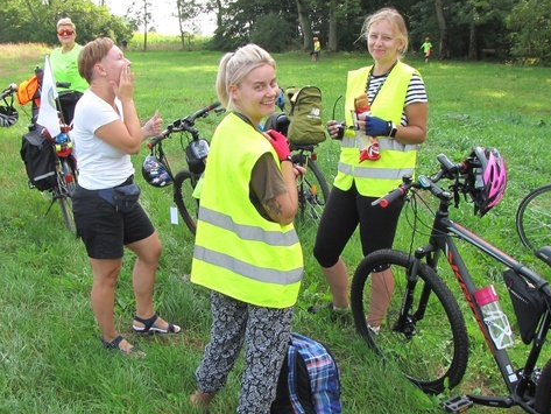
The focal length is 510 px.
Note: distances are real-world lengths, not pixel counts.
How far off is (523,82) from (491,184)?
18.8m

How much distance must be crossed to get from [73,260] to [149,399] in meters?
2.09

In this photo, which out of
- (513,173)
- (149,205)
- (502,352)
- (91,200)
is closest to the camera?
(502,352)

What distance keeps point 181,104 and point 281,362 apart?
10.6m

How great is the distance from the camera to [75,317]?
3.58 m

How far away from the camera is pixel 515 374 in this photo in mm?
2488

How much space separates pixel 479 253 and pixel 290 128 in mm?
2122

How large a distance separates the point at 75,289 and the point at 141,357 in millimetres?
1219

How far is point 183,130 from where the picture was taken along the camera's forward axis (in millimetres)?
4500

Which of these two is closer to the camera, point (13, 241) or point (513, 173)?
point (13, 241)

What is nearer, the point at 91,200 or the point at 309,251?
the point at 91,200

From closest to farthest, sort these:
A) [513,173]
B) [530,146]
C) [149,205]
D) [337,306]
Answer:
[337,306], [149,205], [513,173], [530,146]

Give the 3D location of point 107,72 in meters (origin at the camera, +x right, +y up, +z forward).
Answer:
(-0.97, 0.77, 2.89)

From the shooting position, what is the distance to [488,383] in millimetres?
3163

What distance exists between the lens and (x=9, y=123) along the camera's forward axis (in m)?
6.24

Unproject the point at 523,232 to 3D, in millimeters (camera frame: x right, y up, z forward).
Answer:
(2384, -241, 5071)

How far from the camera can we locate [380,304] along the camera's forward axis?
3.31 meters

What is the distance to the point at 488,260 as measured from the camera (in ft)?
15.3

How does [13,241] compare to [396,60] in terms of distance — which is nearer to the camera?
[396,60]

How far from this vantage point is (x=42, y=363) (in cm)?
308

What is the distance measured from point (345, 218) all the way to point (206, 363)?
1273 mm

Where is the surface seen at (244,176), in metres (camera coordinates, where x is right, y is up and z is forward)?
(-0.13, 0.13, 2.10)

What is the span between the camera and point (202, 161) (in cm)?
425
